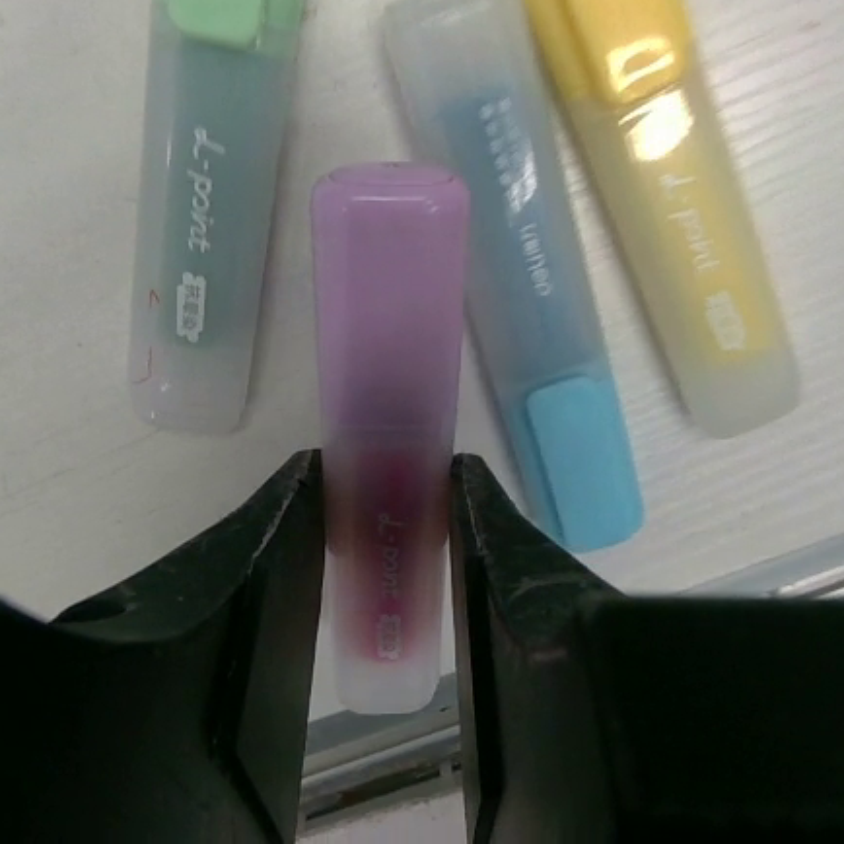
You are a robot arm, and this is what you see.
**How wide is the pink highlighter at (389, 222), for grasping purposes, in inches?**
~0.8in

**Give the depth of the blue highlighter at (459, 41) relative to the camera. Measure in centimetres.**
~12.7cm

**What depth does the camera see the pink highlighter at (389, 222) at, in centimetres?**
~10.9cm

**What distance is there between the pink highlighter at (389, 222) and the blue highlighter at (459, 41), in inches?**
~1.6in

